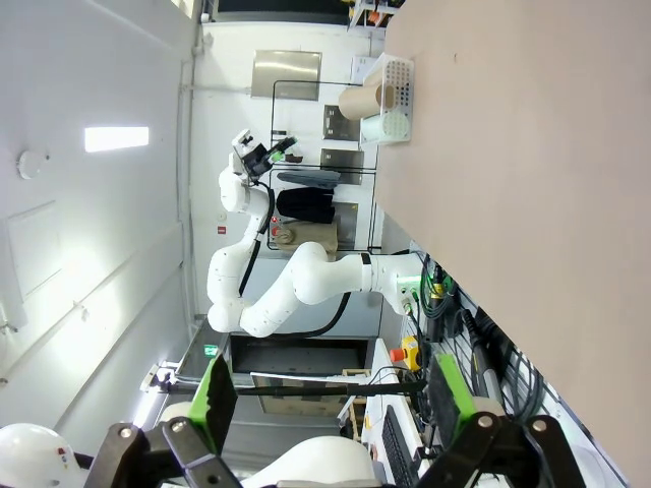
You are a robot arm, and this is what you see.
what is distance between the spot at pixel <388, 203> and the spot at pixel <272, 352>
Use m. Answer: ~4.45 metres.
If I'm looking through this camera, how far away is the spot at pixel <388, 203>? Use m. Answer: ~1.01 metres.
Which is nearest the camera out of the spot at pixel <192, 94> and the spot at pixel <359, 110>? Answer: The spot at pixel <359, 110>.
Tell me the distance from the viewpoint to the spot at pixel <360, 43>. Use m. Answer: ~3.74 metres.
